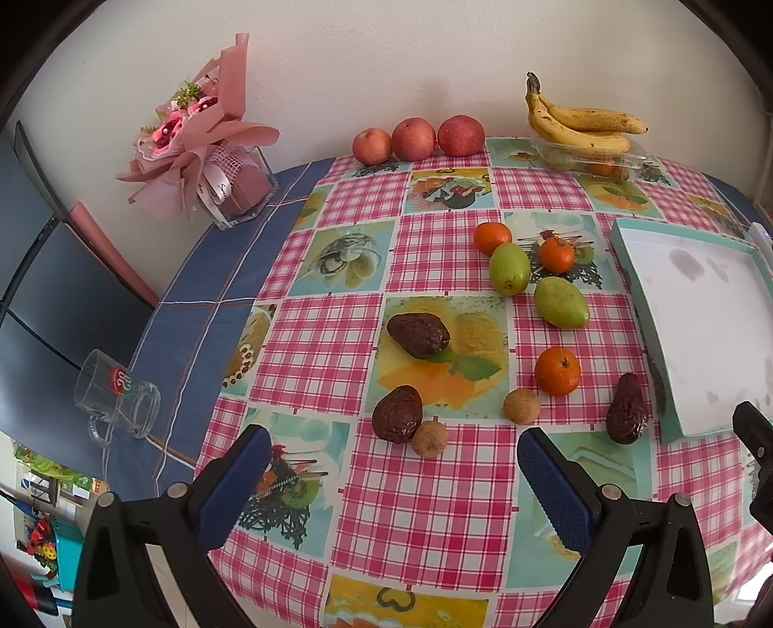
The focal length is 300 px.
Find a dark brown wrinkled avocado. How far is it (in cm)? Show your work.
Position in the image: (422, 334)
Endpoints: (403, 347), (435, 315)
Span in pixels = √((435 − 403)² + (347 − 315)²) = 45 px
True span ≈ 3.6 cm
Distance from the camera = focal length × true span ÷ span in pixels = 300 × 3.6 ÷ 45 = 24.0 cm
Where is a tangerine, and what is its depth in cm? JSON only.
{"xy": [556, 369], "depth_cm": 18.4}
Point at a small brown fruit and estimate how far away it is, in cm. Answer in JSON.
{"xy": [430, 439], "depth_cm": 18.9}
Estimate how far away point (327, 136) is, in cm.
49.4
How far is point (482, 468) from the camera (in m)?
0.188
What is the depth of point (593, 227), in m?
0.268
